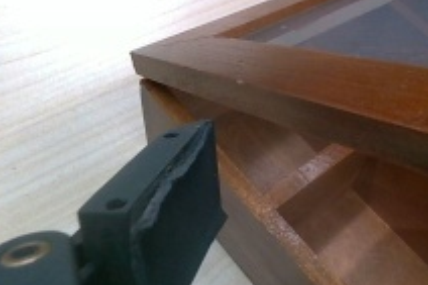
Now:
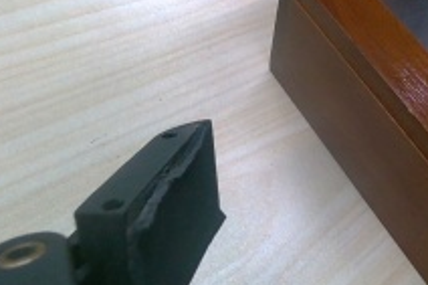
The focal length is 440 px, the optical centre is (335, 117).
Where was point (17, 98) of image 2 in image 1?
out of view
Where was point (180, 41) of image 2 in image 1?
[44, 104]
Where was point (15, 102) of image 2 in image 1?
out of view
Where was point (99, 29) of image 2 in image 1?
out of view
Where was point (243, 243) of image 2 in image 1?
out of view
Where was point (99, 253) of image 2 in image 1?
on the gripper
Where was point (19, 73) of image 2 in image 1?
out of view
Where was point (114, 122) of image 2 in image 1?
out of view
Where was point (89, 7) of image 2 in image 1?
out of view
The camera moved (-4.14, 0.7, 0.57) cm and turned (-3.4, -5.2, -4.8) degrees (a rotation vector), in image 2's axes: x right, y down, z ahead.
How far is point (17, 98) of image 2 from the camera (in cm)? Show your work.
Match in image 1: out of view, so can't triangulate
Depth ~ 17.2 cm
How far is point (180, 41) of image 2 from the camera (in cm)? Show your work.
Match in image 1: (44, 104)
Lens distortion: small
With the camera's turn undone = (44, 104) rotated by (3.4, 5.2, 4.8) degrees = (100, 58)
Shift in x = 100 - 180 = -80 px
Pixels from centre = 100 - 335 = -235 px
Depth = (focal length * move right - pixels from centre * move ahead) / shift = (440 * (-4.14) - (-235) * 0.57) / (-80) = (-1821.6 - (-133.95)) / (-80) = -1687.65 / (-80) = 21.1 cm
